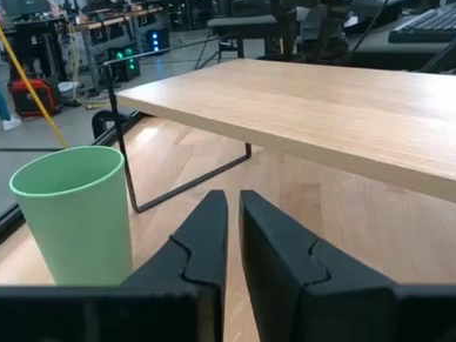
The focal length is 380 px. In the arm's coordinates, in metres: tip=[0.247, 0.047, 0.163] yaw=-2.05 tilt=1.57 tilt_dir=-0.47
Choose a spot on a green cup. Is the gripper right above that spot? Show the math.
Green cup: pixel (73, 214)
Spot straight below the gripper: (241, 302)
Offset right in the image ~ -0.106 m
Offset up in the image ~ 0.135 m
Image right, in the arm's axes = (cos(yaw), sin(yaw)) = (cos(-2.05), sin(-2.05)) = (-0.461, -0.887)
Image up, in the arm's axes = (-sin(yaw), cos(yaw)) = (0.887, -0.461)
Move = offset right * image right + offset up * image up = -0.106 * (-0.461, -0.887) + 0.135 * (0.887, -0.461) = (0.169, 0.032) m
Target = tip + move = (0.247, 0.047) + (0.169, 0.032) = (0.416, 0.079) m
Length of the move = sqrt(0.169**2 + 0.032**2) = 0.172 m
Lined up (within 0.02 m)? 0.172 >= 0.02, so no
